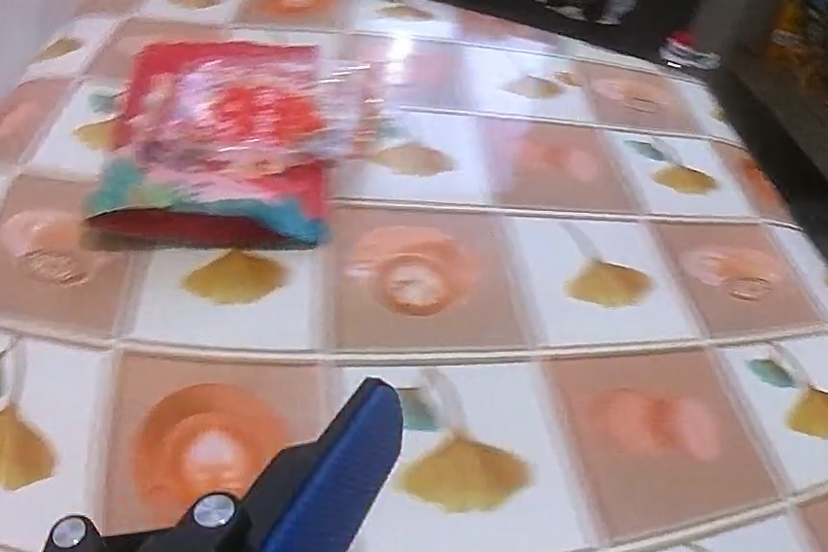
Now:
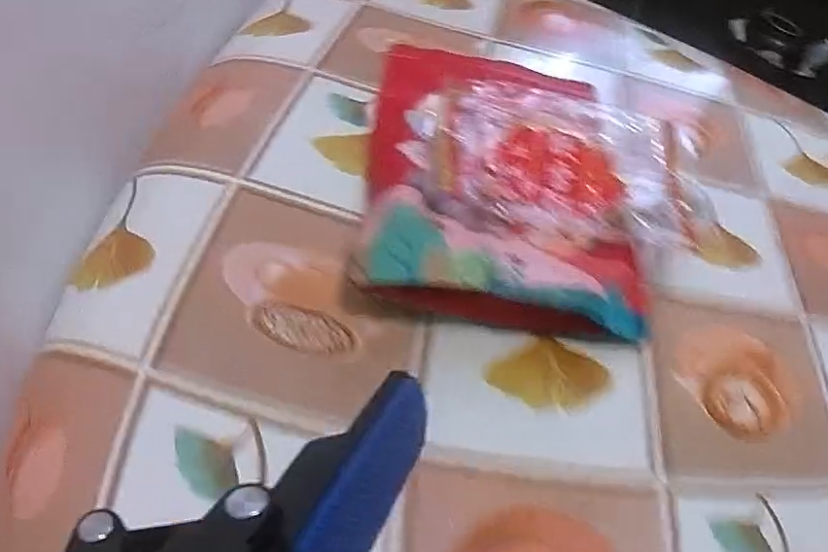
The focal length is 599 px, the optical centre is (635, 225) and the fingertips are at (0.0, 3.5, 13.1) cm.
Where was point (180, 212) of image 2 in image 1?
out of view
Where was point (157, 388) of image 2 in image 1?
out of view
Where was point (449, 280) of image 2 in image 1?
[141, 206]
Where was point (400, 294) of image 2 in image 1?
[114, 225]
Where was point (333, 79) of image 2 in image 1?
[95, 81]
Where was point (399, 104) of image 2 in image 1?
[139, 90]
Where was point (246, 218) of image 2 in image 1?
[21, 195]
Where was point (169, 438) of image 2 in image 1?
out of view
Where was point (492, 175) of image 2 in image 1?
[201, 129]
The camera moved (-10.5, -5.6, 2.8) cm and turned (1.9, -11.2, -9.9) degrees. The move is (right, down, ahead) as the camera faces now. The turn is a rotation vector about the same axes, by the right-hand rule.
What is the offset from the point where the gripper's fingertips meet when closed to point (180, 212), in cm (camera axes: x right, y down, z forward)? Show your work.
Match in image 1: out of view, so can't triangulate
Depth by eye ≈ 19.9 cm
Right of the camera ≈ -19.2 cm
Down from the camera ≈ -0.6 cm
Offset = (right, down, depth) − fingertips = (-19.2, -0.6, 19.9) − (0.0, 3.5, 13.1) = (-19.2, -4.1, 6.8) cm
Between the fingers? no
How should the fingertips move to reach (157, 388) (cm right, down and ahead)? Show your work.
Match in image 1: out of view, so can't triangulate
Depth by eye ≈ 15.0 cm
Right of the camera ≈ -16.3 cm
Down from the camera ≈ 5.5 cm
Offset = (right, down, depth) − fingertips = (-16.3, 5.5, 15.0) − (0.0, 3.5, 13.1) = (-16.3, 2.0, 1.9) cm
Between the fingers? no
